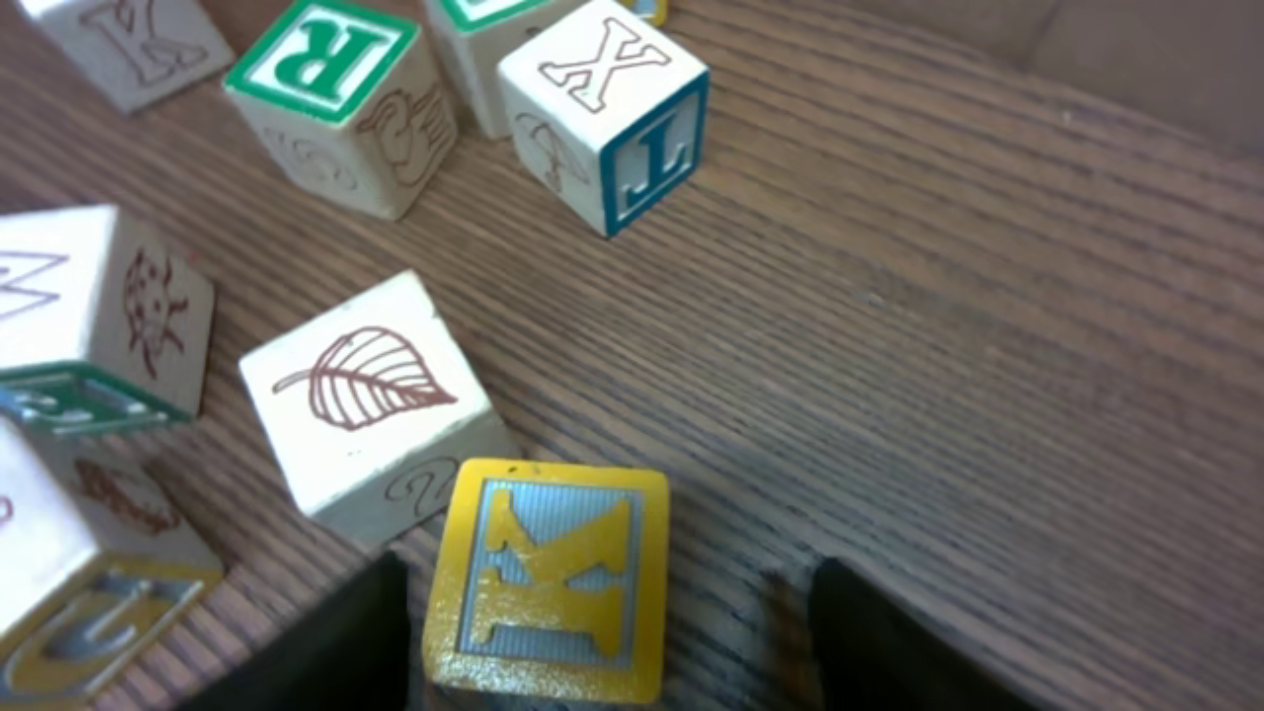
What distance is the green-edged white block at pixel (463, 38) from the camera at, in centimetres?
12.4 centimetres
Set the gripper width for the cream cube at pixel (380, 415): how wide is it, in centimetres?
2.9 centimetres
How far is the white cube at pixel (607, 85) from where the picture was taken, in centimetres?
11.6 centimetres
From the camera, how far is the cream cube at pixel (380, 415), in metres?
0.091 metres
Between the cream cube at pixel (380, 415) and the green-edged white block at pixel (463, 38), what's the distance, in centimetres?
7.8 centimetres
